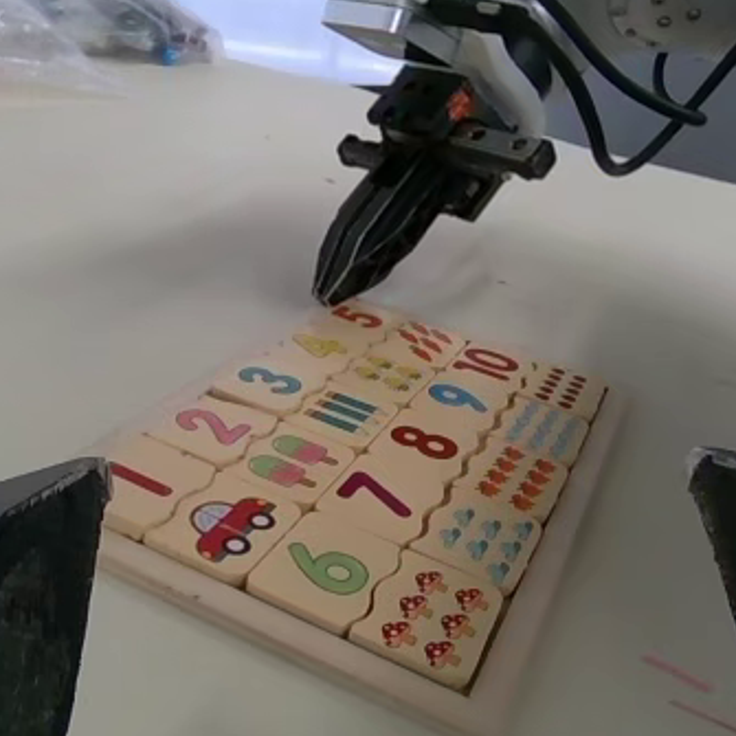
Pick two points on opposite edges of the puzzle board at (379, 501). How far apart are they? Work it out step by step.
Actual size ~ 12.5 cm
Edges: (149, 416), (561, 569)
Size in pixels = sqrt((561 - 149)**2 + (569 - 416)**2) = 439 px
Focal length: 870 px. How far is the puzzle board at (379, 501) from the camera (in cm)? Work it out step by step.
Distance from the camera = focal length * actual size / size in pixels = 870 * 12.5 / 439 = 24.8 cm
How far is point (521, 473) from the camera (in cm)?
26.4
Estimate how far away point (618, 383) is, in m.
0.346
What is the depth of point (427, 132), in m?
0.337
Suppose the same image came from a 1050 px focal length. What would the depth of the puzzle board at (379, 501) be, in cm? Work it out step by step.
Distance from the camera = focal length * actual size / size in pixels = 1050 * 12.5 / 439 = 29.9 cm
